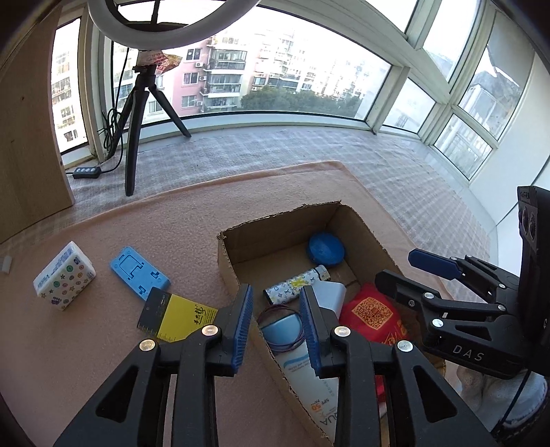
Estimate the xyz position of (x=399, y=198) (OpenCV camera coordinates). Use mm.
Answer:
(302, -88, 450)

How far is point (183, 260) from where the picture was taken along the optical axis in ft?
0.747

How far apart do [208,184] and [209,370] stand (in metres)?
0.289

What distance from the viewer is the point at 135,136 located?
9.16 inches

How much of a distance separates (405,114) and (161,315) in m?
1.243

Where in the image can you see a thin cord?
(280,332)

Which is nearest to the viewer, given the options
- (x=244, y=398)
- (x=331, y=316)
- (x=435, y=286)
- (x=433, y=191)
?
(x=331, y=316)

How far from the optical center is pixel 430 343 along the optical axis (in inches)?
3.35

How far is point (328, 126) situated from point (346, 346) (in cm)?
68.0

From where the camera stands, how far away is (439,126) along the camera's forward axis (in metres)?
0.948

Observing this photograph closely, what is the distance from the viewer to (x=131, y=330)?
16.3cm

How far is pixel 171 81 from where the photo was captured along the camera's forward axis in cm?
31.3

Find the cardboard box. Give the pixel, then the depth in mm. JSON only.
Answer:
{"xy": [227, 265], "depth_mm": 175}

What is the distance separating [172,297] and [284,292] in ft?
0.384

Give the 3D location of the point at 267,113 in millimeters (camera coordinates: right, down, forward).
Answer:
(-23, -324, 501)

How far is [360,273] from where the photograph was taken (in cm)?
25.9

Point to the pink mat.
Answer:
[103,344]

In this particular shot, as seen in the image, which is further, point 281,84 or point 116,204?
point 281,84

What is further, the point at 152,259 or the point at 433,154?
the point at 433,154

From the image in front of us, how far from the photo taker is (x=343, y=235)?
0.890ft
